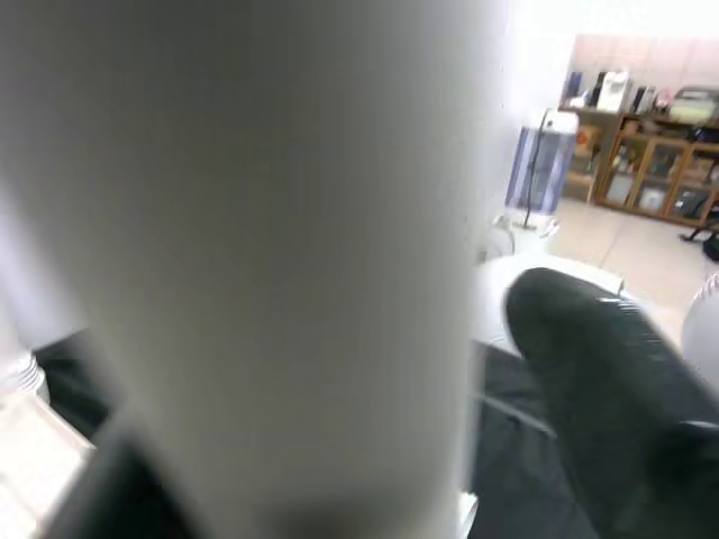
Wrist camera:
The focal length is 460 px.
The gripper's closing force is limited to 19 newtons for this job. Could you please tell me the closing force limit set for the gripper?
The closing force limit is 19 newtons.

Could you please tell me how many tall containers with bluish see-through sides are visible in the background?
There is one tall container with bluish see-through sides.

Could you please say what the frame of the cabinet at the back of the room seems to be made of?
The cabinet frame seems to be made of wood.

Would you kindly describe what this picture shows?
A large, blurry, pale grey rounded object fills much of the view close to the camera, with black gripper fingers near it and a bright room with a cabinet in the background.

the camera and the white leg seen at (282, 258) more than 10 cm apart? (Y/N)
N

